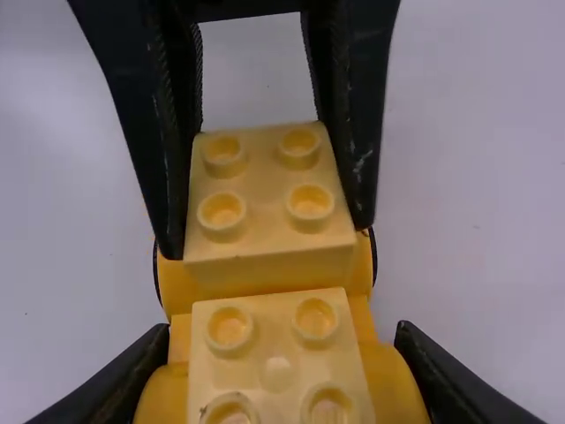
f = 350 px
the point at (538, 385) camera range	95 mm
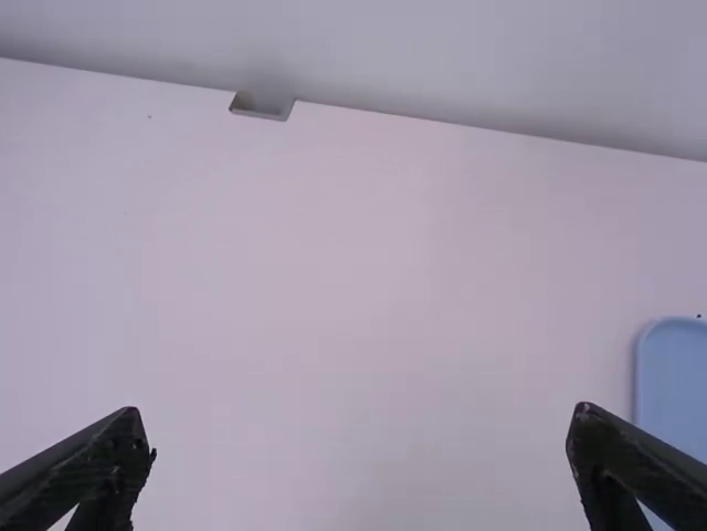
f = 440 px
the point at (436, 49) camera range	396 mm
